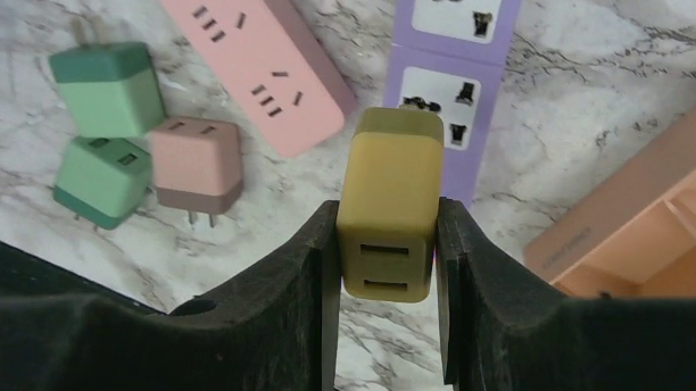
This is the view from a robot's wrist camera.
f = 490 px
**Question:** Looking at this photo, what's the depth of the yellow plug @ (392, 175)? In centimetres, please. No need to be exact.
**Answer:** It's roughly 13 cm from the lens.

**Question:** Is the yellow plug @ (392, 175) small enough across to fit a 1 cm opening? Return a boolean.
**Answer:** False

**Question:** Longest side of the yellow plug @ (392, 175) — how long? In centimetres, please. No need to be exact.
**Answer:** It's about 5 cm long.

